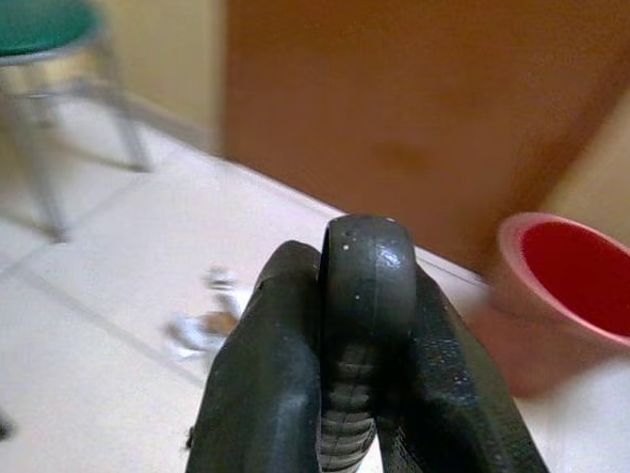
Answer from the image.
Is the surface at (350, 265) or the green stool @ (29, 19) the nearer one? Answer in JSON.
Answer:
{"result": "surface at (350, 265)"}
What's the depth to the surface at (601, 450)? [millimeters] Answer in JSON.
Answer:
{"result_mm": 878}
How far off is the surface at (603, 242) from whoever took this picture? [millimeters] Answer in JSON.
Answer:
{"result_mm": 870}
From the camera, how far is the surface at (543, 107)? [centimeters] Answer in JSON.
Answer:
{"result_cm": 84.8}
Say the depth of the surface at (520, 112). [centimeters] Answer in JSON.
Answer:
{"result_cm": 86.5}
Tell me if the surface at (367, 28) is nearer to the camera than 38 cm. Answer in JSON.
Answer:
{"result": false}
